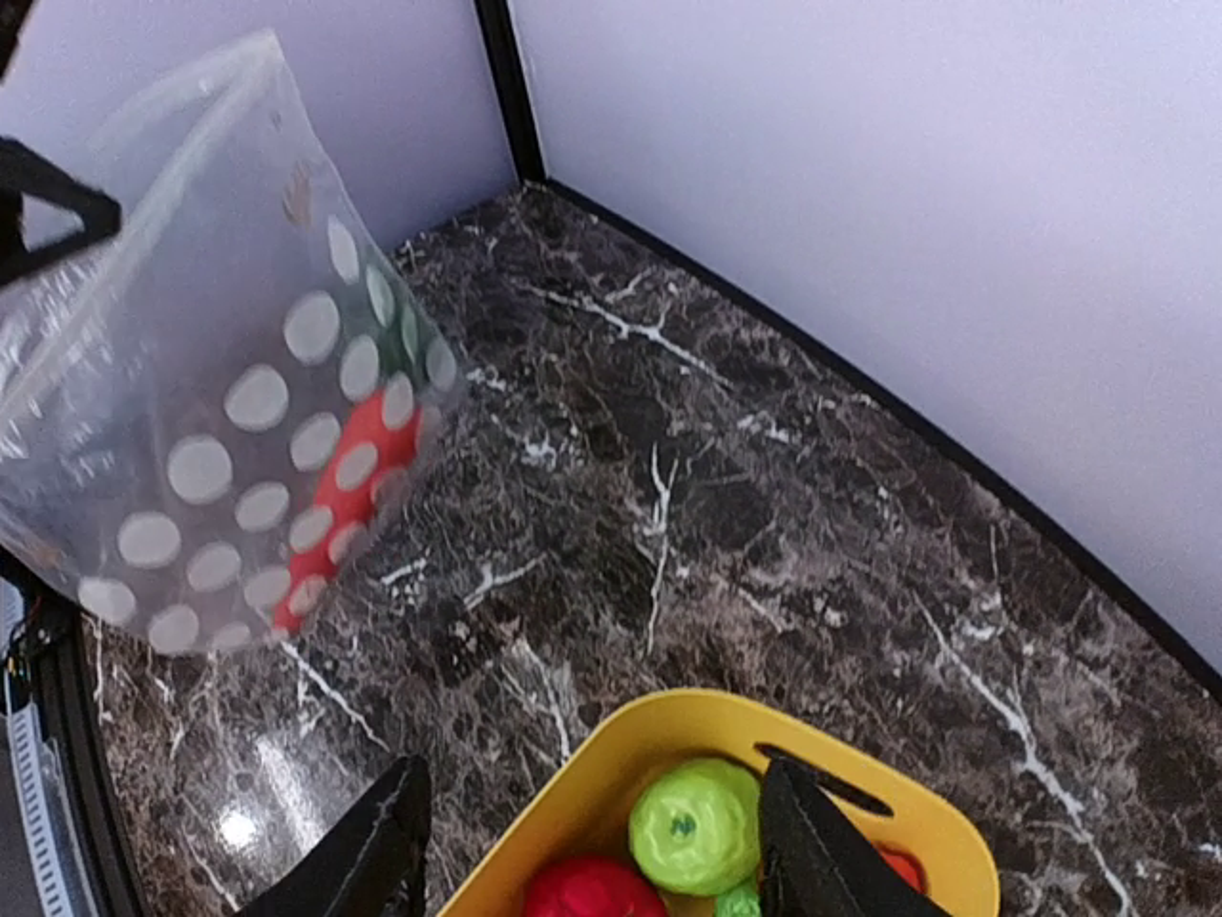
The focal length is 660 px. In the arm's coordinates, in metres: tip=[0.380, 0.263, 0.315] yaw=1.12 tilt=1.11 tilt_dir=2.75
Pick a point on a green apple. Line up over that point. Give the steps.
Green apple: at (694, 830)
Spot straight below the gripper: (655, 863)
Error right in the picture ~ 0.019 m
Error up in the picture ~ 0.015 m
Picture right, in the arm's axes = (cos(yaw), sin(yaw)) = (cos(1.12), sin(1.12)) = (0.436, 0.900)
Picture up, in the arm's axes = (-sin(yaw), cos(yaw)) = (-0.900, 0.436)
Move = error right * picture right + error up * picture up = 0.019 * (0.436, 0.900) + 0.015 * (-0.900, 0.436) = (-0.005, 0.024) m
New position = tip + move = (0.380, 0.263) + (-0.005, 0.024) = (0.375, 0.287) m
Length of the move = sqrt((-0.005)**2 + 0.024**2) = 0.025 m
Already lined up (within 0.02 m)? 0.025 >= 0.02, so no
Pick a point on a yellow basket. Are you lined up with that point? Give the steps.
Yellow basket: at (579, 812)
Spot straight below the gripper: (655, 863)
Error right in the picture ~ -0.037 m
Error up in the picture ~ 0.026 m
Picture right, in the arm's axes = (cos(yaw), sin(yaw)) = (cos(1.12), sin(1.12)) = (0.436, 0.900)
Picture up, in the arm's axes = (-sin(yaw), cos(yaw)) = (-0.900, 0.436)
Move = error right * picture right + error up * picture up = -0.037 * (0.436, 0.900) + 0.026 * (-0.900, 0.436) = (-0.040, -0.022) m
New position = tip + move = (0.380, 0.263) + (-0.040, -0.022) = (0.340, 0.241) m
Length of the move = sqrt((-0.040)**2 + (-0.022)**2) = 0.046 m
Lined up (within 0.02 m)? 0.046 >= 0.02, so no
